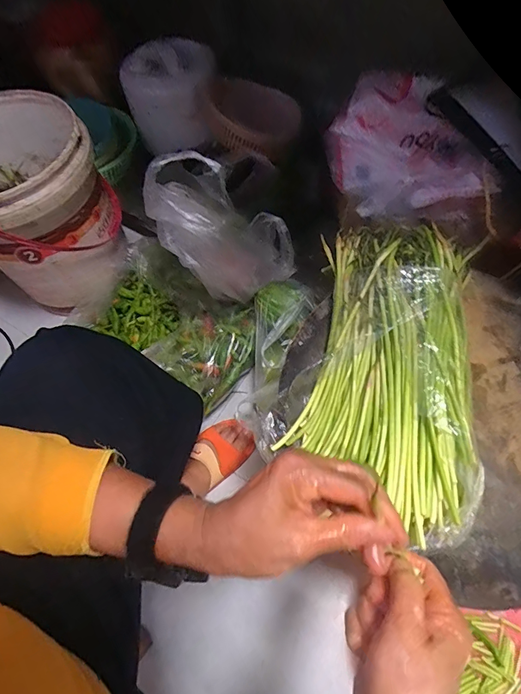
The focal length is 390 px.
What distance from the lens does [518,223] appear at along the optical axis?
0.601 meters

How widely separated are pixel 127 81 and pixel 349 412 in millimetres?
845

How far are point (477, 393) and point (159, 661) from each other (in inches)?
26.13

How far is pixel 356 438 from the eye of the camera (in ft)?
1.508

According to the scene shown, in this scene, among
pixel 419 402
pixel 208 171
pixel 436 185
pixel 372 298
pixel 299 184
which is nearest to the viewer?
pixel 419 402

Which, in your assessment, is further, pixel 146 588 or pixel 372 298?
pixel 146 588

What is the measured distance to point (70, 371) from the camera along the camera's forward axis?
0.433 metres

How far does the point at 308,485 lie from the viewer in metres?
0.261

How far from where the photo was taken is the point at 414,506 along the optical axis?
1.347 feet

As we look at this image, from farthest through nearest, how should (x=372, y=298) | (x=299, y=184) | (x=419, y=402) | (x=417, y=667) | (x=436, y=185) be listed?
(x=299, y=184)
(x=436, y=185)
(x=372, y=298)
(x=419, y=402)
(x=417, y=667)

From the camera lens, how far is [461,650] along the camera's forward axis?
0.255 metres

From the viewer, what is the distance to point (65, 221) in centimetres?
73.1

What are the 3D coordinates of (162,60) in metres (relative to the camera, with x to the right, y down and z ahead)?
(-0.207, -0.608, 0.834)

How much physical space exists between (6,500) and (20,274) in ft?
2.261

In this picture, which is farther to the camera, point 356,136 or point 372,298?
point 356,136

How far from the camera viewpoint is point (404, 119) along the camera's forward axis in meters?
0.581

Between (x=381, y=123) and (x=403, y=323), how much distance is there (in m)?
0.330

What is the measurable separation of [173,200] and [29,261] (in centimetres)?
39.4

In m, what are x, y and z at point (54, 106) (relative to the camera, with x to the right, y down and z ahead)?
(-0.396, -0.463, 0.757)

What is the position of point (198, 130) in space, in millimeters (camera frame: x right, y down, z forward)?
(-162, -564, 1024)

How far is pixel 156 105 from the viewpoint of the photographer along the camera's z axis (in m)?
0.904

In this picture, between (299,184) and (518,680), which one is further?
(299,184)

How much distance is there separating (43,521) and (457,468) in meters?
0.390
